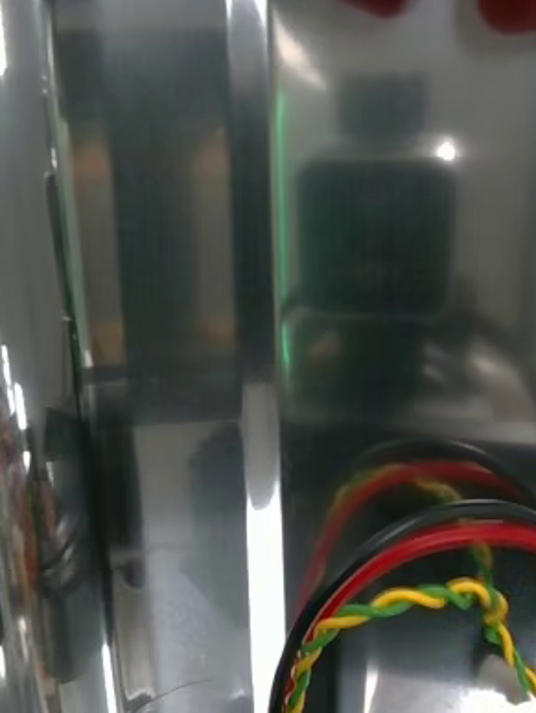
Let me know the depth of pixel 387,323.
9.6cm
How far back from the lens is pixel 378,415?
9.8cm
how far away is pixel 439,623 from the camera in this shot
10.1cm
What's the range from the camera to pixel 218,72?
9.3cm
